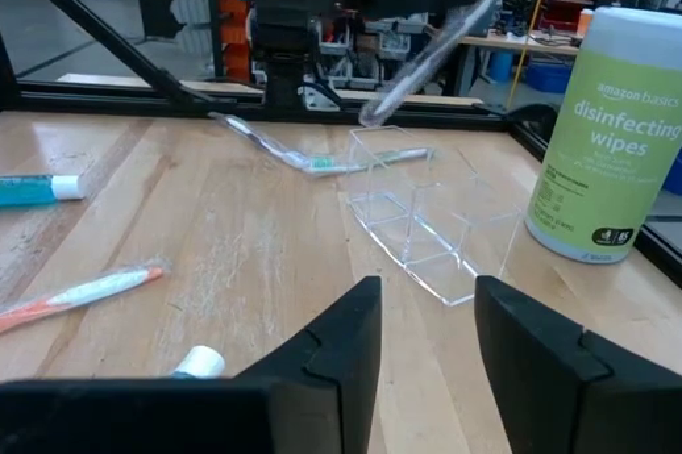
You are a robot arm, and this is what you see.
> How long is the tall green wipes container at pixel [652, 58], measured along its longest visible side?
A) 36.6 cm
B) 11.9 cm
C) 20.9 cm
C) 20.9 cm
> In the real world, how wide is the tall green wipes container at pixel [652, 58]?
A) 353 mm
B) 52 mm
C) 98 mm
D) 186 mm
C) 98 mm
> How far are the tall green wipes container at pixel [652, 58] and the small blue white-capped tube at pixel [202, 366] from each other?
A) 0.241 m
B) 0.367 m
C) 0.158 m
B) 0.367 m
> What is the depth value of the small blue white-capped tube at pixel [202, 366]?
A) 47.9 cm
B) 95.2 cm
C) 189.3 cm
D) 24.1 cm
D) 24.1 cm
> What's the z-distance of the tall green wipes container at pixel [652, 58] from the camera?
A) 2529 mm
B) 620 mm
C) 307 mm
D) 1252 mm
C) 307 mm
